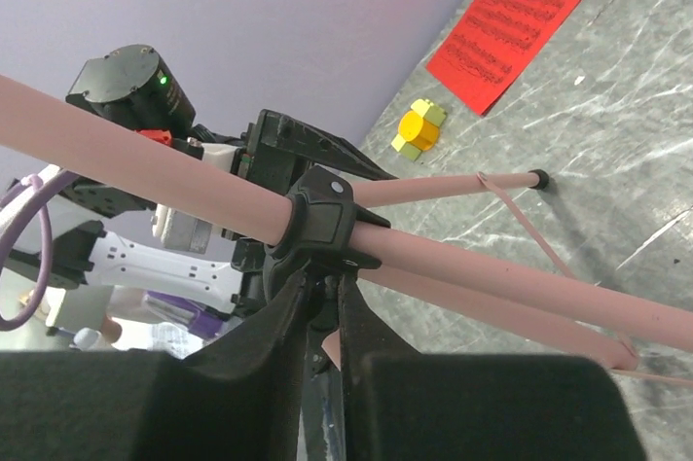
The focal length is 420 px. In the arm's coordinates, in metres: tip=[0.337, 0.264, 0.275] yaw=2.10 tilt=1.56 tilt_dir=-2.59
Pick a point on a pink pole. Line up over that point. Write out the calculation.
Pink pole: at (655, 322)
Where the gripper would land: (667, 407)
Offset right in the picture ≈ 0.062 m (as if seen from straight overhead; perspective puts the point's pixel left of the landing spot)
Offset up in the picture ≈ -0.012 m (as if seen from straight overhead; perspective puts the point's pixel above the landing spot)
Picture right, in the arm's axes = (cos(yaw), sin(yaw)) = (cos(2.10), sin(2.10)) = (-0.505, 0.863)
Picture up, in the arm's axes = (-sin(yaw), cos(yaw)) = (-0.863, -0.505)
Move = offset right × picture right + offset up × picture up = 0.062 × (-0.505, 0.863) + (-0.012) × (-0.863, -0.505) = (-0.021, 0.060) m
Goal = tip + move = (0.337, 0.264) + (-0.021, 0.060) = (0.316, 0.324) m
Length of the move = √((-0.021)² + 0.060²) = 0.064 m
Already lined up (within 0.02 m)? 0.064 ≥ 0.02, so no
